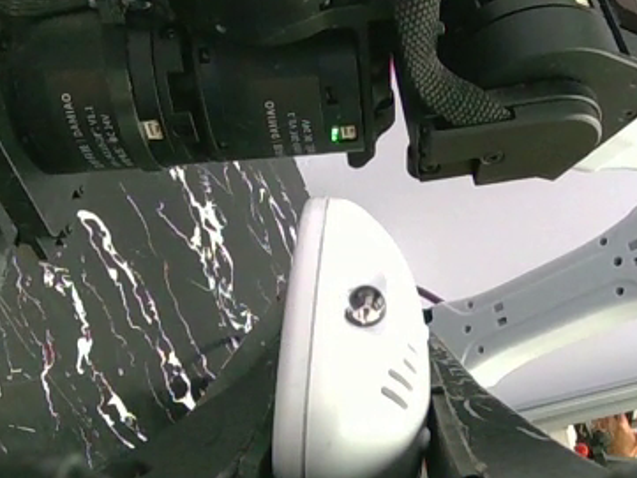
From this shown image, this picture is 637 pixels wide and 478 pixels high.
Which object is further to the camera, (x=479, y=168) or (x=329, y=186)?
(x=329, y=186)

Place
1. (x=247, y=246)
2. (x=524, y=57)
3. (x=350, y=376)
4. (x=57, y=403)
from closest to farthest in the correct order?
(x=350, y=376) < (x=524, y=57) < (x=57, y=403) < (x=247, y=246)

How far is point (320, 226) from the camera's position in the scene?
0.096 meters

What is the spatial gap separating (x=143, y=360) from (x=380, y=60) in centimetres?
28.0

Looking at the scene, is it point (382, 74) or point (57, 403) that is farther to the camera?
point (57, 403)

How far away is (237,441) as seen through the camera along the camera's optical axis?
0.085 m

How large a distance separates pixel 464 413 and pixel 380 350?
19 mm

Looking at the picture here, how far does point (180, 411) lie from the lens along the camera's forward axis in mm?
438

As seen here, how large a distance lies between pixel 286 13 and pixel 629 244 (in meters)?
0.314

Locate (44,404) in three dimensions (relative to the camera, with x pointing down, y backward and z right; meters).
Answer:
(0.080, -0.340, -0.132)

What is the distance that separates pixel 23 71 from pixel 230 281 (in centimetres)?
35.9

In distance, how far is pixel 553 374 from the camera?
860 millimetres

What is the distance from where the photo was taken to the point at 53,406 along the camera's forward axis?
13.55 inches

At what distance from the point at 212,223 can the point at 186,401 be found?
6.27 inches

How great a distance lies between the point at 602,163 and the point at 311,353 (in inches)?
7.96

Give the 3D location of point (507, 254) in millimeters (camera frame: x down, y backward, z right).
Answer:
(19, -822, 230)

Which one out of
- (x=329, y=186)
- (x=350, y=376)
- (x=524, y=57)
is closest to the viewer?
(x=350, y=376)

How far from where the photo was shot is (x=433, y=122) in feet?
0.645

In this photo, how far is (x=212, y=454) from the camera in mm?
81

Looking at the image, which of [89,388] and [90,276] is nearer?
[89,388]

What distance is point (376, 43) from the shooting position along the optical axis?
0.647ft

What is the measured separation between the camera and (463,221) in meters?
0.822

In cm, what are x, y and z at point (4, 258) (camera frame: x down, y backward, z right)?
(0.7, -24.6, -10.9)
